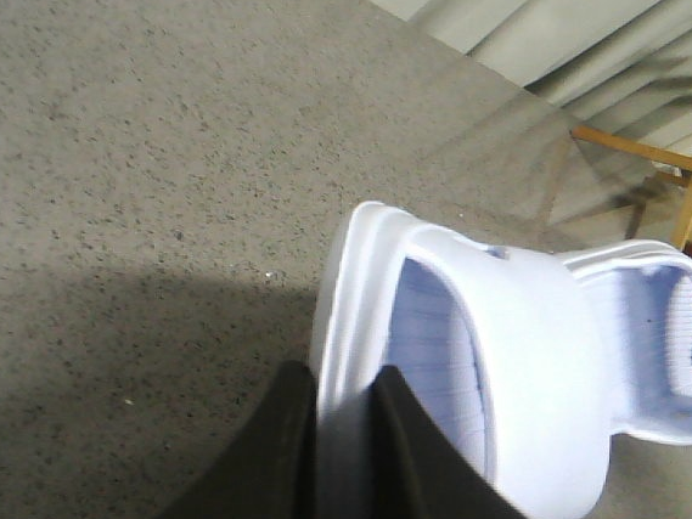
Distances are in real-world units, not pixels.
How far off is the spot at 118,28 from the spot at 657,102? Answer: about 41.1 inches
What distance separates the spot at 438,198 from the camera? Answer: about 21.4 inches
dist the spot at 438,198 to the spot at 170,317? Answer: about 12.6 inches
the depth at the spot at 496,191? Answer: about 25.6 inches
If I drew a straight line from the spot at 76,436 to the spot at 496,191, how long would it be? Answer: about 20.3 inches
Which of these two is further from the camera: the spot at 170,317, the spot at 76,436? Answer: the spot at 170,317
